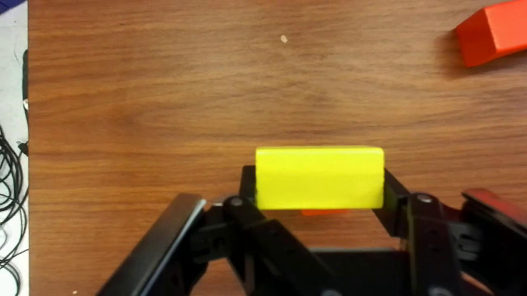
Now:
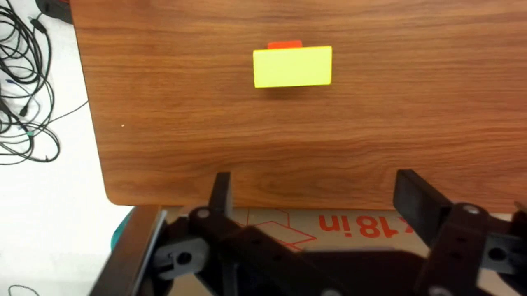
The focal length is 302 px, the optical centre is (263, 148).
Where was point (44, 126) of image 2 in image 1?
[7, 260]
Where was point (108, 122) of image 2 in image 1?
[52, 286]
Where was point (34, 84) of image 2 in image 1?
[7, 211]
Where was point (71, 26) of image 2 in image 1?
hidden
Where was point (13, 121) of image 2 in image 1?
out of view
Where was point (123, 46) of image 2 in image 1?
[91, 175]
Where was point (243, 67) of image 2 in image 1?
hidden
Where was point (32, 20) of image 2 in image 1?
[20, 145]
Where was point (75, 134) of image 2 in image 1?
hidden
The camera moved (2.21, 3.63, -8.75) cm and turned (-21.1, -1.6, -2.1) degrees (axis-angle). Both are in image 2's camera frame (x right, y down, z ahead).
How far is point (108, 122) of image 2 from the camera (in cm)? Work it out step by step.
Same point in image 1: (52, 286)
Lens distortion: small
Without the rotation = (52, 286) rotated by (21.1, 1.6, 2.1) degrees = (79, 158)
Parallax in y = 158 − 122 = 36 px
Pixels from centre = 158 − 148 = 10 px
Depth = (focal length × move down − pixels from centre × move ahead) ÷ parallax = (302 × 3.63 − 10 × (-8.75)) ÷ 36 = (1096.26 − (-87.5)) ÷ 36 = 1183.76 ÷ 36 = 32.9 cm
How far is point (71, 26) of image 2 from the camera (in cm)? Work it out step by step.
Same point in image 1: hidden, so can't triangulate
Depth by eye ≈ 103.5 cm
